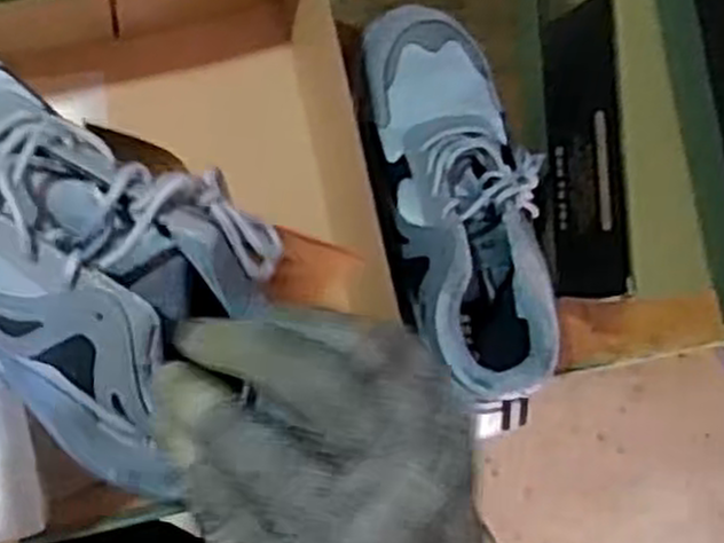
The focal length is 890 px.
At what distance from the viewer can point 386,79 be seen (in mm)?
619

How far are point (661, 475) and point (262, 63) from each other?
3.972 ft

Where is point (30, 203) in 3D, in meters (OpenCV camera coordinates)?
(-0.135, -0.028, 0.349)

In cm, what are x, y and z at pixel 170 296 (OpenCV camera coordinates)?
(-8.1, 1.0, 36.8)

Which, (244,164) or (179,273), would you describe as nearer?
(179,273)

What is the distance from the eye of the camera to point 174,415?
0.293 metres

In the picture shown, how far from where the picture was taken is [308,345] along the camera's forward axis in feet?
0.935

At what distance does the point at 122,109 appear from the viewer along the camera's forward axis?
0.626m

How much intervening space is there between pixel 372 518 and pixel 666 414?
1415mm

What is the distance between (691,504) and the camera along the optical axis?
1621mm

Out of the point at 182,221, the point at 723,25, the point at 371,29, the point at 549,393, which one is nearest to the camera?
the point at 182,221

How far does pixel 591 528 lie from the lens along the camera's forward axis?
63.17 inches

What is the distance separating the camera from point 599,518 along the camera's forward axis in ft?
5.261

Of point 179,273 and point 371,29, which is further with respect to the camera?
point 371,29

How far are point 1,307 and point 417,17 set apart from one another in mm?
377

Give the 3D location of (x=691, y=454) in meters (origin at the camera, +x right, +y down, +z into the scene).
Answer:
(0.532, 0.307, 1.622)

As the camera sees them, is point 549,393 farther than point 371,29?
Yes

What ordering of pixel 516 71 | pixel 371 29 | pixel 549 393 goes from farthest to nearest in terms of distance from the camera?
1. pixel 549 393
2. pixel 516 71
3. pixel 371 29

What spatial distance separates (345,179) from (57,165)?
1.098ft

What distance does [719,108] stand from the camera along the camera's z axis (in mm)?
565

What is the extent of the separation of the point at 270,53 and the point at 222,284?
339 mm

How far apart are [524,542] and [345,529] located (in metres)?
1.409

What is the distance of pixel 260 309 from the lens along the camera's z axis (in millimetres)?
373
